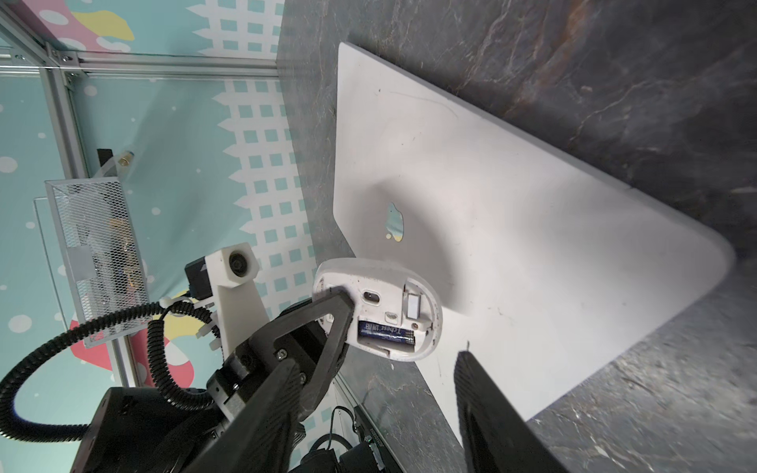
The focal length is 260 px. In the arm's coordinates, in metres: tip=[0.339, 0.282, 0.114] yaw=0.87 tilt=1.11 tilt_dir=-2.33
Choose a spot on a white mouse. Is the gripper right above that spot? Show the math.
White mouse: at (336, 282)
Spot straight below the gripper: (545, 300)
Gap right in the picture ~ -0.095 m
Gap up in the picture ~ -0.025 m, after correcting for the viewing angle (in raw pixels, the point is above the landing spot)
Picture right, in the arm's axes = (cos(yaw), sin(yaw)) = (cos(0.87), sin(0.87)) = (0.645, 0.764)
Picture up, in the arm's axes = (-sin(yaw), cos(yaw)) = (-0.764, 0.645)
Move = gap right * picture right + gap up * picture up = -0.095 * (0.645, 0.764) + (-0.025) * (-0.764, 0.645) = (-0.042, -0.089) m
Target = tip + move = (0.339, 0.282) + (-0.042, -0.089) = (0.297, 0.193) m
Length of the move = sqrt((-0.042)**2 + (-0.089)**2) = 0.098 m
Lined up (within 0.02 m)? 0.098 >= 0.02, so no
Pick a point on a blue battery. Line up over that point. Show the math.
Blue battery: at (385, 332)
Spot straight below the gripper: (545, 300)
Gap right in the picture ~ -0.061 m
Gap up in the picture ~ -0.047 m
Picture right, in the arm's axes = (cos(yaw), sin(yaw)) = (cos(0.87), sin(0.87)) = (0.645, 0.764)
Picture up, in the arm's axes = (-sin(yaw), cos(yaw)) = (-0.764, 0.645)
Move = gap right * picture right + gap up * picture up = -0.061 * (0.645, 0.764) + (-0.047) * (-0.764, 0.645) = (-0.003, -0.077) m
Target = tip + move = (0.339, 0.282) + (-0.003, -0.077) = (0.336, 0.205) m
Length of the move = sqrt((-0.003)**2 + (-0.077)**2) = 0.077 m
Lined up before the move (within 0.02 m)? 0.077 >= 0.02, so no
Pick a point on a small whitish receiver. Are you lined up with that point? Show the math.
Small whitish receiver: at (412, 304)
Spot straight below the gripper: (545, 300)
Gap right in the picture ~ -0.049 m
Gap up in the picture ~ -0.022 m
Picture right, in the arm's axes = (cos(yaw), sin(yaw)) = (cos(0.87), sin(0.87)) = (0.645, 0.764)
Picture up, in the arm's axes = (-sin(yaw), cos(yaw)) = (-0.764, 0.645)
Move = gap right * picture right + gap up * picture up = -0.049 * (0.645, 0.764) + (-0.022) * (-0.764, 0.645) = (-0.015, -0.052) m
Target = tip + move = (0.339, 0.282) + (-0.015, -0.052) = (0.324, 0.230) m
Length of the move = sqrt((-0.015)**2 + (-0.052)**2) = 0.054 m
Lined up (within 0.02 m)? 0.054 >= 0.02, so no
